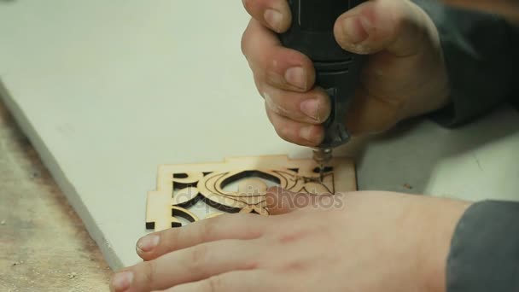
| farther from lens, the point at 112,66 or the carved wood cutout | The point at 112,66 |
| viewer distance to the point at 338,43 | 507 millimetres |
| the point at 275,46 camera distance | 535 millimetres |
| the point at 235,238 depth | 505 millimetres |
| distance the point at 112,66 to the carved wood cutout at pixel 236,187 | 151 millimetres |
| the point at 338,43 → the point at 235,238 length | 106 millimetres |
